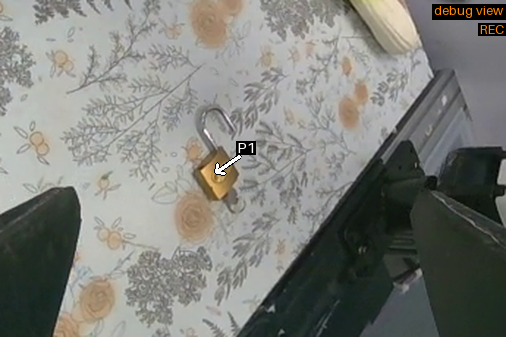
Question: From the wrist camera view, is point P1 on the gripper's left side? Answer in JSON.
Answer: {"estimate": true}

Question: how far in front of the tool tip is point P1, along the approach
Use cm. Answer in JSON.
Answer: {"estimate_cm": 20.2}

